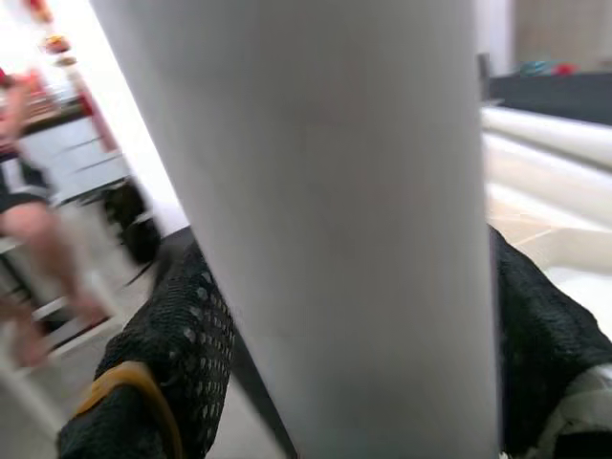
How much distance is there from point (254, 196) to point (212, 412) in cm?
3.9

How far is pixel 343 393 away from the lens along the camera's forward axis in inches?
2.25

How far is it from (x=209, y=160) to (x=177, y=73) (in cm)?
1.1

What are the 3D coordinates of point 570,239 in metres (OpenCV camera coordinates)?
(0.195, 0.010, 0.290)

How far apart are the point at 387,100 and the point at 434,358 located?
0.035 m

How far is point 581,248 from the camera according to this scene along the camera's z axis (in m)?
0.283

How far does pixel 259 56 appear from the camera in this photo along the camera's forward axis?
4.3cm

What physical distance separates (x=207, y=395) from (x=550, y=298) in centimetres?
5.8

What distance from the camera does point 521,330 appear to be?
0.062 metres

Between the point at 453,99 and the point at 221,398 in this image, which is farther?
the point at 221,398

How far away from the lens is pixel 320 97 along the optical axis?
0.045 metres

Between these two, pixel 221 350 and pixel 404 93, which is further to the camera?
pixel 221 350

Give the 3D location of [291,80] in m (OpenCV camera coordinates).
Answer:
(-0.002, -0.017, 0.044)

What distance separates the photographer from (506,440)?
63 mm

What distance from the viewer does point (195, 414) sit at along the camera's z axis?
62mm

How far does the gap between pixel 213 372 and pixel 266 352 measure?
0.014 metres

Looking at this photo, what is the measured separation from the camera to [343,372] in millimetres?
56

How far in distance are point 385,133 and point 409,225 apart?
13 millimetres

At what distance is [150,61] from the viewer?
0.048 meters

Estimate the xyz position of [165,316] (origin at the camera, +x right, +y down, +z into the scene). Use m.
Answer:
(-0.022, 0.014, 0.061)

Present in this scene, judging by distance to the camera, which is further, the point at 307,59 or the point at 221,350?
the point at 221,350
